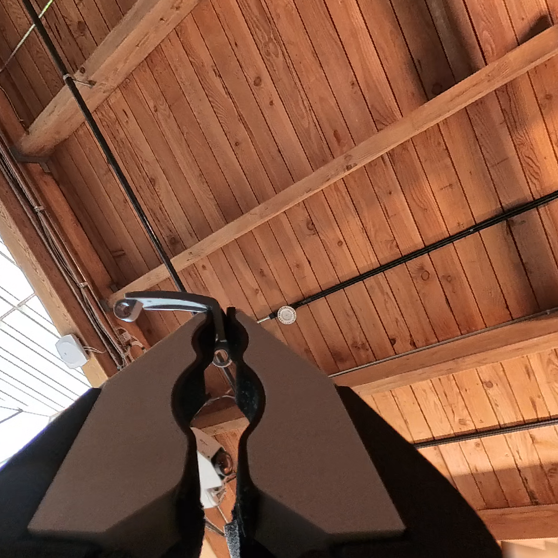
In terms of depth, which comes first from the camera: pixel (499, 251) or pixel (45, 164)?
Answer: pixel (499, 251)
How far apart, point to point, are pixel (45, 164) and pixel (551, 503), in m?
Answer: 4.31
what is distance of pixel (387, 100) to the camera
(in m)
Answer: 2.37
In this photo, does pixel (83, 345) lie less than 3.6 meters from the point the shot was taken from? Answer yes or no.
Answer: yes
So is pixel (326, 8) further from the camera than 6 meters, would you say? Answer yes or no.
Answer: no
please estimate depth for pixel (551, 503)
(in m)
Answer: 2.57
